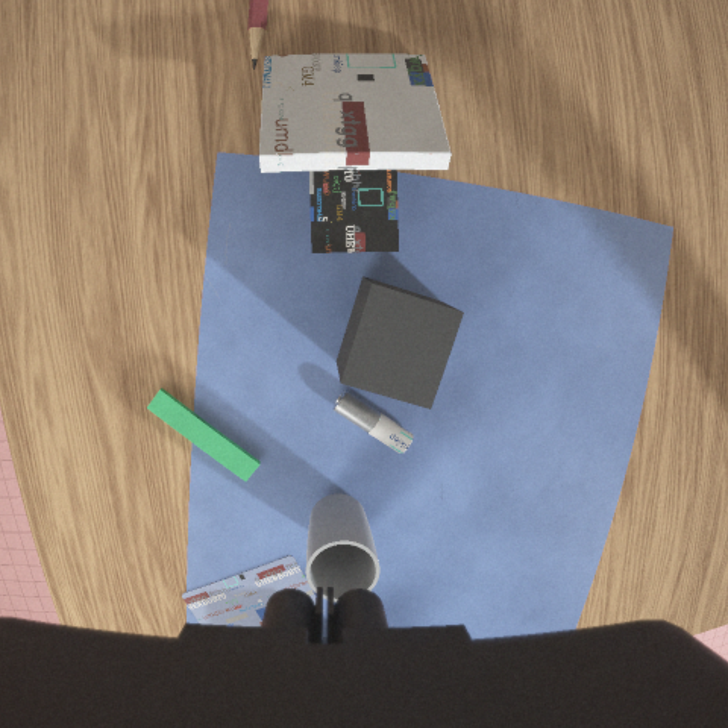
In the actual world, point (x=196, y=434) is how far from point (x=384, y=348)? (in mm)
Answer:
133
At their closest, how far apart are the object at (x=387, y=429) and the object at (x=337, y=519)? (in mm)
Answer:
42
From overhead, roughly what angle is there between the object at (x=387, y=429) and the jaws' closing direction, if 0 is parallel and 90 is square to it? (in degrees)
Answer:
34
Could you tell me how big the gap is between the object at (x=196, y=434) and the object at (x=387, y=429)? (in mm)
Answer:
57
